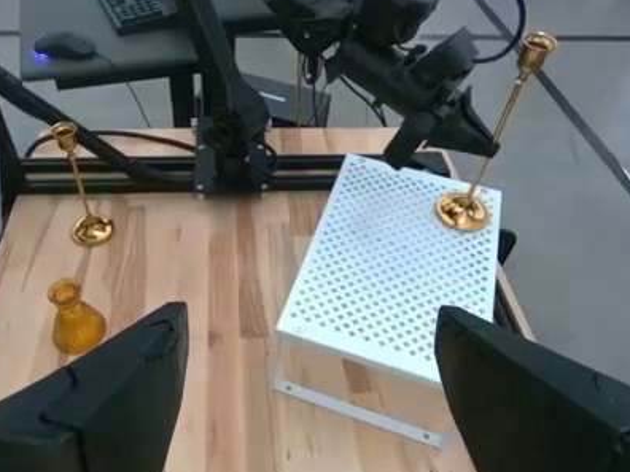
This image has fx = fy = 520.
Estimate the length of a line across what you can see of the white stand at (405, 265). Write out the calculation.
Real size ~ 34.5 cm
Opposite edges: (349, 417), (438, 177)
Size in pixels = sqrt((438 - 349)**2 + (417 - 177)**2) = 256 px
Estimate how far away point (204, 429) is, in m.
0.61
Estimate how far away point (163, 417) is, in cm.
8.8
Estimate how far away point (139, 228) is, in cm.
81.8
